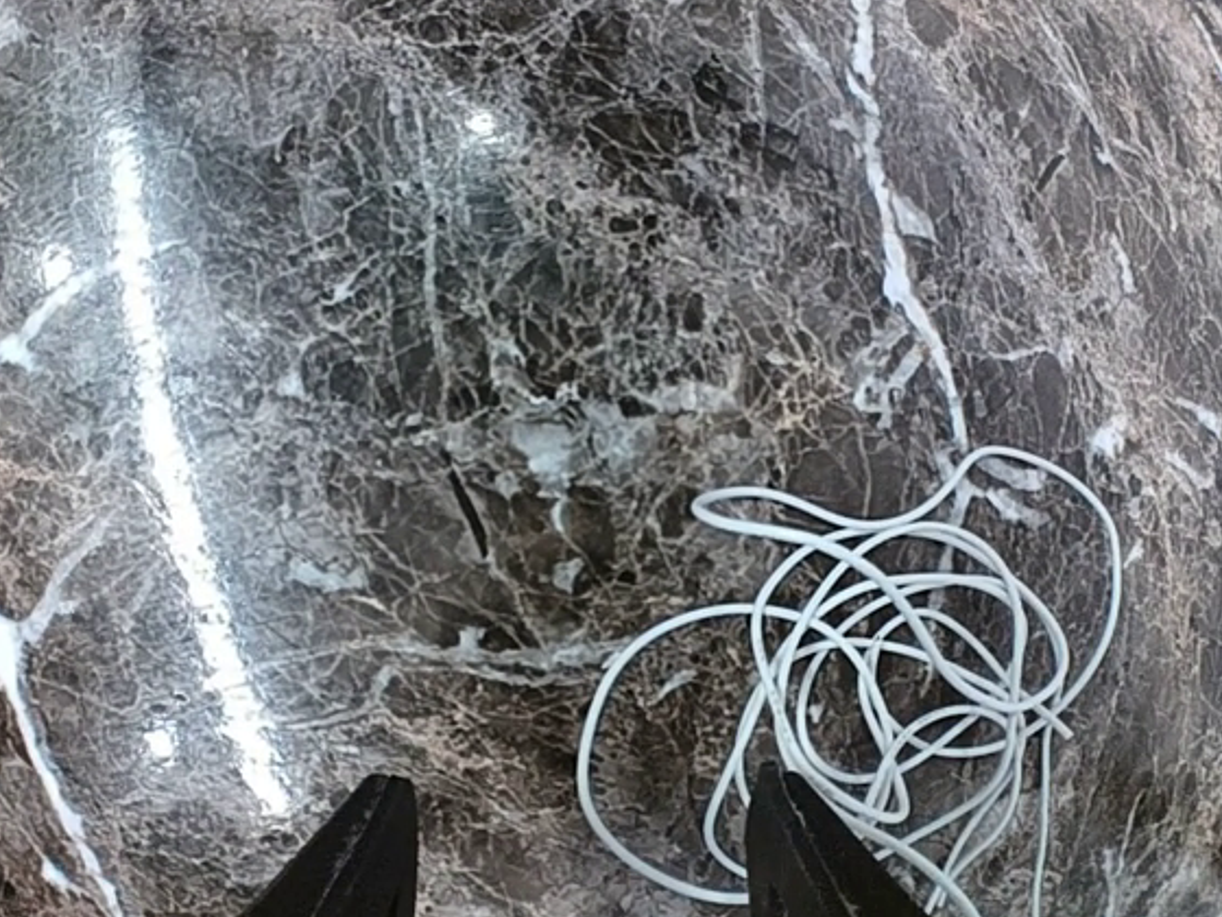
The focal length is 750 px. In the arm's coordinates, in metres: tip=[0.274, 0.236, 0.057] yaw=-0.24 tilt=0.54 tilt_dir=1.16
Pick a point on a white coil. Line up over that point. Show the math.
White coil: pixel (854, 592)
Going straight down, the gripper lands at: (558, 717)
Gap right in the picture ≈ 0.055 m
Gap up in the picture ≈ 0.025 m
Picture right, in the arm's axes = (cos(yaw), sin(yaw)) = (cos(-0.24), sin(-0.24)) = (0.971, -0.238)
Picture up, in the arm's axes = (-sin(yaw), cos(yaw)) = (0.238, 0.971)
Move = gap right × picture right + gap up × picture up = 0.055 × (0.971, -0.238) + 0.025 × (0.238, 0.971) = (0.059, 0.011) m
Target = tip + move = (0.274, 0.236) + (0.059, 0.011) = (0.333, 0.247) m
Length of the move = √(0.059² + 0.011²) = 0.060 m
Lined up before the move (within 0.02 m)? 0.060 ≥ 0.02, so no
